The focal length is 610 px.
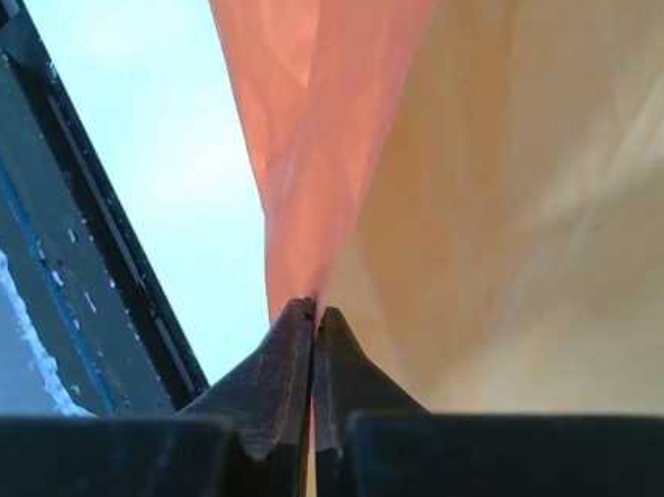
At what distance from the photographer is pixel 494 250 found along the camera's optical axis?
7.06 inches

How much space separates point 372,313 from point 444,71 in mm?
85

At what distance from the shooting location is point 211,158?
24.6 cm

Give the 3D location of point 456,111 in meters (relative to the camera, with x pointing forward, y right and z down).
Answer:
(0.175, 0.036, -0.039)

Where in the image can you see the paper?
[321,58]

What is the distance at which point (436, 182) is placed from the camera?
185 millimetres

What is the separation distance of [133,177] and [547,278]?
0.632ft

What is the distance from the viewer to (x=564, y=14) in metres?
0.150

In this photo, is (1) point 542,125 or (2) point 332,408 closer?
(2) point 332,408

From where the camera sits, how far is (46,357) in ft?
1.271

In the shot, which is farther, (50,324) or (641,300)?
(50,324)

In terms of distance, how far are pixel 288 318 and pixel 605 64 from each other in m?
0.097

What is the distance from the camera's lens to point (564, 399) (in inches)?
6.99

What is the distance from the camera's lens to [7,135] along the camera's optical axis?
0.351m

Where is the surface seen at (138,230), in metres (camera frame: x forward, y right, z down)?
(0.291, -0.093, -0.009)

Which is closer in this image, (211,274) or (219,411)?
(219,411)

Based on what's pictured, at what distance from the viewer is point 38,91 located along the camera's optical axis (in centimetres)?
32.9

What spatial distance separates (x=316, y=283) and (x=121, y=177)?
179 millimetres
